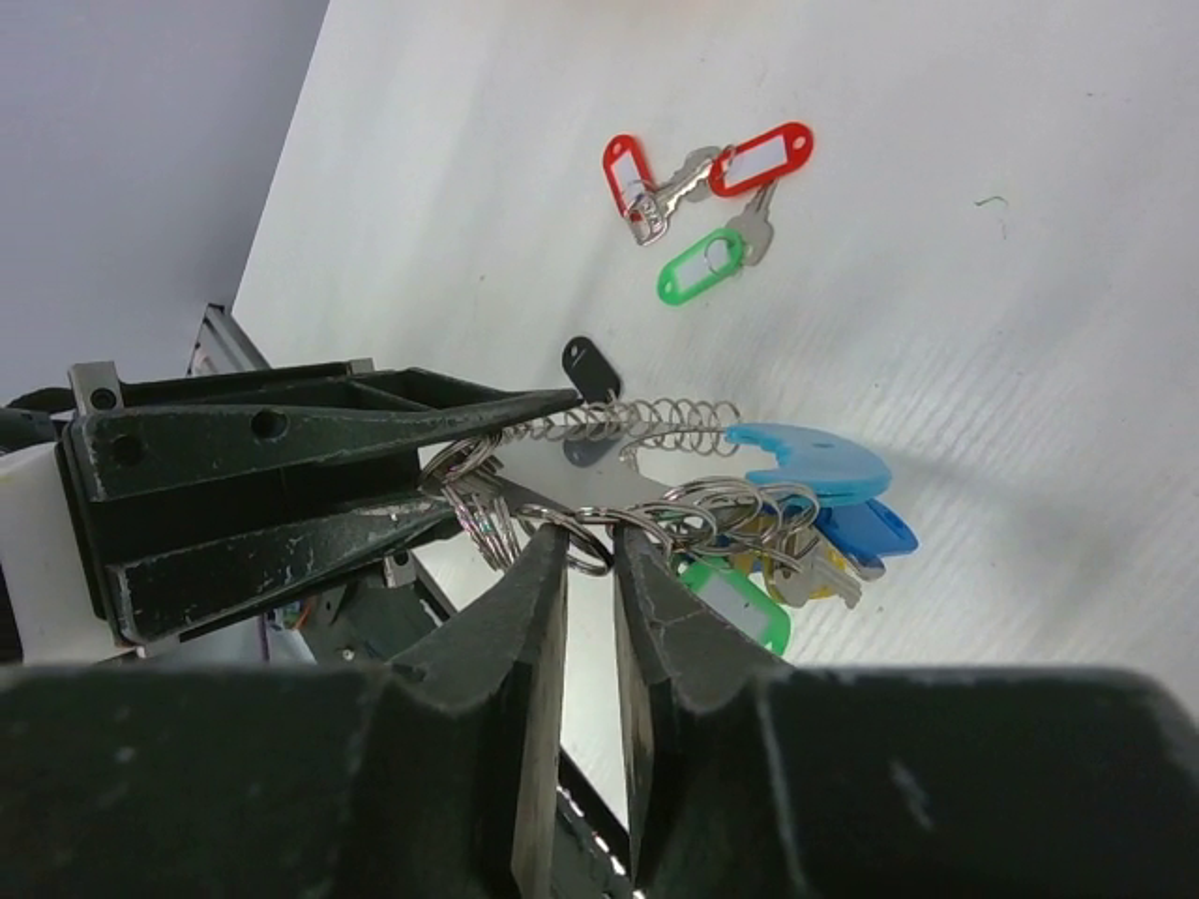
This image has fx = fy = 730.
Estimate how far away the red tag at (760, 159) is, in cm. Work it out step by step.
Actual size ≈ 4.8 cm
Edges: (710, 183), (812, 136)
Size in pixels = √((812 − 710)² + (183 − 136)²) = 112 px
Depth = focal length × actual size / size in pixels = 730 × 4.8 / 112 = 31.3 cm
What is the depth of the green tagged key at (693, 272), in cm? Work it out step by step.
Actual size ≈ 4.6 cm
Edges: (660, 296), (740, 240)
Size in pixels = √((740 − 660)² + (296 − 240)²) = 98 px
Depth = focal length × actual size / size in pixels = 730 × 4.6 / 98 = 34.3 cm
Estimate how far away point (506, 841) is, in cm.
6.6
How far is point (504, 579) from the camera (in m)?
0.110
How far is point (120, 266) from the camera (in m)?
0.682
